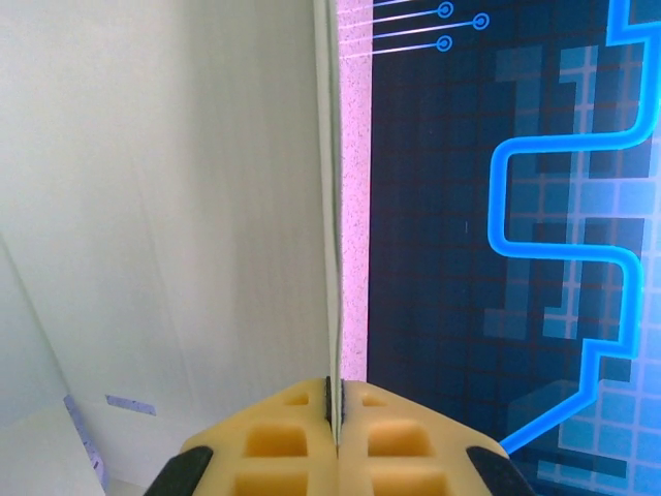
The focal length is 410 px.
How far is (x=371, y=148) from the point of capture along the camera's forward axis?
50.4 centimetres

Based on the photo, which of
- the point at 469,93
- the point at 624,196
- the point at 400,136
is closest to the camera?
the point at 624,196

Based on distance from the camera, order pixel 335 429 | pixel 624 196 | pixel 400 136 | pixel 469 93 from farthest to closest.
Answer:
1. pixel 400 136
2. pixel 469 93
3. pixel 624 196
4. pixel 335 429

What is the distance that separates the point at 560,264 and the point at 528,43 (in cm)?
24.1

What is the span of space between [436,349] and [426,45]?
1.192ft

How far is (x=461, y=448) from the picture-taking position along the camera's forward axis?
61mm

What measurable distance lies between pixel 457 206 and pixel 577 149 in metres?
0.14

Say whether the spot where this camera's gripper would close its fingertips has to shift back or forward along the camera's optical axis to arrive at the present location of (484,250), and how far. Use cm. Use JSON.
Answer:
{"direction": "forward", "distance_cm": 37.6}

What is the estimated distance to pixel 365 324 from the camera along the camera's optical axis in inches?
20.29

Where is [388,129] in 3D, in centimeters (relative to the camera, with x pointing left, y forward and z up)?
(-6.9, 49.4, 15.0)

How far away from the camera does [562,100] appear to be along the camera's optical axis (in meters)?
0.42

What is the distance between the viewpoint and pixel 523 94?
43.8 centimetres

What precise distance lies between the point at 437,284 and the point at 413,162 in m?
0.15

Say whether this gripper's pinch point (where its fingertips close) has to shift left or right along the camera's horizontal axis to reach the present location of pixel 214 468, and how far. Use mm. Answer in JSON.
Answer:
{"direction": "left", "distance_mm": 18}

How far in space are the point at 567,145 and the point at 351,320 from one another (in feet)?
0.99

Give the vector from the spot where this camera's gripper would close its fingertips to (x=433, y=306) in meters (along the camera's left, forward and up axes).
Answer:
(-0.123, 0.404, -0.032)

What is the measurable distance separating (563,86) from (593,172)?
0.315 ft

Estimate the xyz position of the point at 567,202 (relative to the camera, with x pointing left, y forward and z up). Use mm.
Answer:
(-254, 433, 54)

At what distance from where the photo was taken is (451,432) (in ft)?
0.22

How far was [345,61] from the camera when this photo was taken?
0.41 metres

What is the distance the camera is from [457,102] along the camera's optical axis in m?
0.46

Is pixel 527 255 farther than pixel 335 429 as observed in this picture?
Yes

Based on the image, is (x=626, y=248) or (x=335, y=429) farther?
(x=626, y=248)

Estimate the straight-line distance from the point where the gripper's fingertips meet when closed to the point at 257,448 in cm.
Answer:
2.7

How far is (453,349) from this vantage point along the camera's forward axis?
0.49 metres

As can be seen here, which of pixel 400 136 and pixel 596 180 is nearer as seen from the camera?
pixel 596 180

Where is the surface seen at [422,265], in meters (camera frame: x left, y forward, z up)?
(-0.111, 0.496, -0.016)
